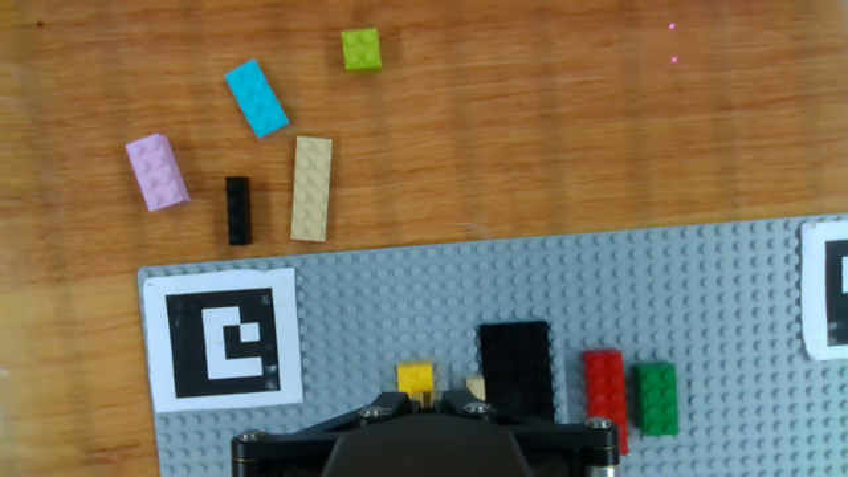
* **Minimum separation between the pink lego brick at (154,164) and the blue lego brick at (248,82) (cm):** 4
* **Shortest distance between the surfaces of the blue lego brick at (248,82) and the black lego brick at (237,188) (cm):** 2
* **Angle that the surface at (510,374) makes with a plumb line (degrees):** 88
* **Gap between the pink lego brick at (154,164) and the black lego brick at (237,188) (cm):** 2
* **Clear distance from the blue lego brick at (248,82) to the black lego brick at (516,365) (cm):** 13
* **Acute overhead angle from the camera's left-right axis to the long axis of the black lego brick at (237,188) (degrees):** 89
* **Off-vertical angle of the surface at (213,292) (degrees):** 90
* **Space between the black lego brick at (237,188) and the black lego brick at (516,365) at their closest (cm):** 11
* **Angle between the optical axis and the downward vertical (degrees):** 4
